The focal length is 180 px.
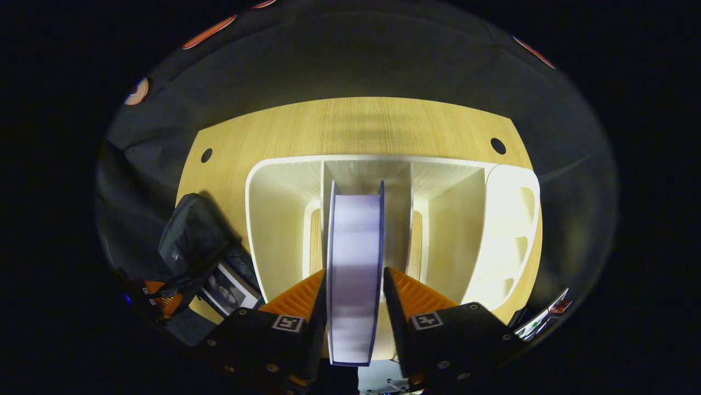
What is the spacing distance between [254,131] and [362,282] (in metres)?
0.50

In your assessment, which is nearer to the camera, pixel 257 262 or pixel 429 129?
pixel 257 262

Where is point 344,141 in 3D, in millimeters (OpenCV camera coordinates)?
(-16, -151, 366)

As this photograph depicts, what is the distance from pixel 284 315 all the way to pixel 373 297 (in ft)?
0.27

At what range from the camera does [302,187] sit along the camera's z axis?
26.6 centimetres

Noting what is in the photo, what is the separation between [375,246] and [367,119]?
34.7cm

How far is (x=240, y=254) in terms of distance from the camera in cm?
33.2

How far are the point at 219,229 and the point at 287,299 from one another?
370 millimetres

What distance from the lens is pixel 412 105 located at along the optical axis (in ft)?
1.19

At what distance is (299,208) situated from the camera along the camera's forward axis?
13.26 inches

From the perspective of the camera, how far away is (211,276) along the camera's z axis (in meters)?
0.29

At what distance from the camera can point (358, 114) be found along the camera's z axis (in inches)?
14.75

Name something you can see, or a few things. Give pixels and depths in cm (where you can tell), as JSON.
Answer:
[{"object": "bookshelf", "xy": [257, 219], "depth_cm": 20.1}, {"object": "book", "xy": [227, 288], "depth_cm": 29.0}, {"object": "table", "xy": [356, 126], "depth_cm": 37.0}, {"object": "schoolbag", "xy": [189, 241]}]

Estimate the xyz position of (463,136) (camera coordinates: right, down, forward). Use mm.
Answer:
(275, -184, 342)

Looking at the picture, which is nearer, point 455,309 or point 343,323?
point 455,309

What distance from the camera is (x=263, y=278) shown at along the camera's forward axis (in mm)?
197

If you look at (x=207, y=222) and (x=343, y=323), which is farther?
(x=207, y=222)

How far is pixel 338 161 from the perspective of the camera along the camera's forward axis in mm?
169
